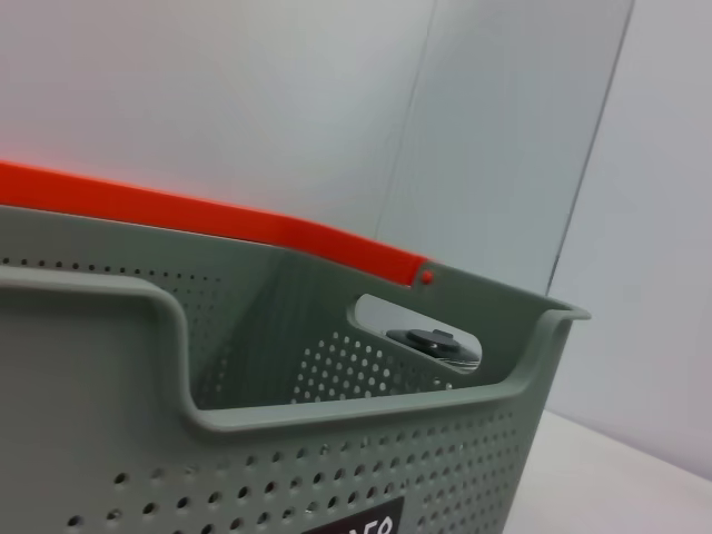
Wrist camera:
<question>Which would the camera see as farther away: point (689,147) or point (126,314)?
[A] point (689,147)
[B] point (126,314)</question>
<answer>A</answer>
<question>depth of point (158,381)
[A] 16.9cm
[B] 24.5cm</question>
<answer>A</answer>
<question>i need the depth for point (39,337)
[A] 6.8cm
[B] 3.1cm
[C] 14.7cm
[D] 1.4cm</question>
<answer>C</answer>
<question>I need the actual distance from point (158,381) to point (486,108), not the on-screen one.
[A] 36.3cm
[B] 58.1cm</question>
<answer>B</answer>
